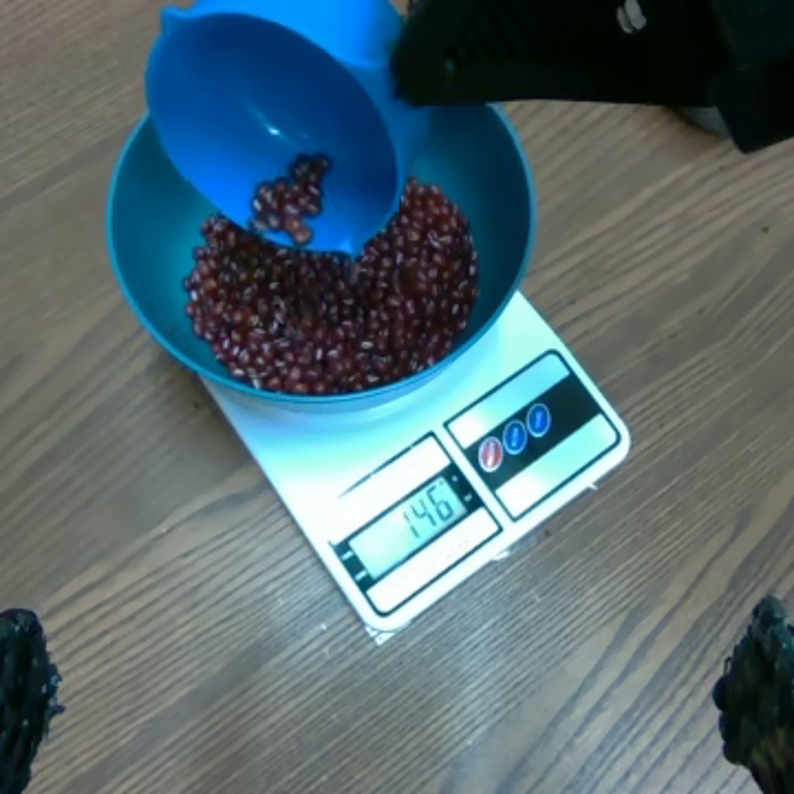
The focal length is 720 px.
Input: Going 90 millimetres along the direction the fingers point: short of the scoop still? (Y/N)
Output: Y
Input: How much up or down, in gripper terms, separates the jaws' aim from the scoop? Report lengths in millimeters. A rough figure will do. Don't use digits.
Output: up by fifty-eight millimetres
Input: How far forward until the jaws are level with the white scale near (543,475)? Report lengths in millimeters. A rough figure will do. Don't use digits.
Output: two hundred thirteen millimetres
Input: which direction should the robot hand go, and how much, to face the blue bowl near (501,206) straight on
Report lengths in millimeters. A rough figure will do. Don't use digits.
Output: right by forty-three millimetres and up by eleven millimetres
